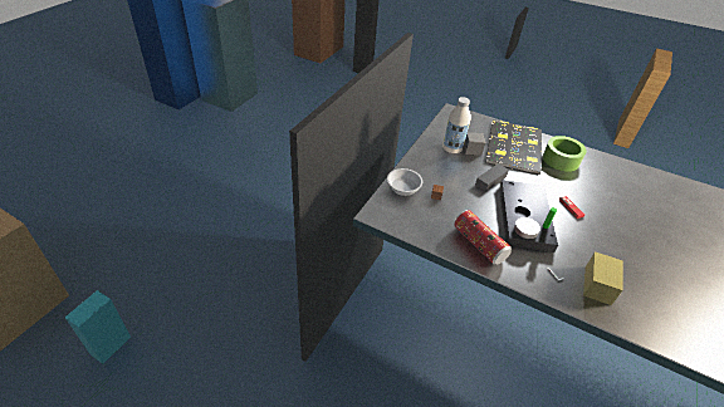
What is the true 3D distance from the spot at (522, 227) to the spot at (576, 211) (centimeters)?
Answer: 19.5
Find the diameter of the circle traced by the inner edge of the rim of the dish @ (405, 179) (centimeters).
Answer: 8.3
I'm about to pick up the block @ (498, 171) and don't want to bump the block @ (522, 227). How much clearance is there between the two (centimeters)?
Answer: 1.1
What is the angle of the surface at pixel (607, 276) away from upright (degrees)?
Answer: 89
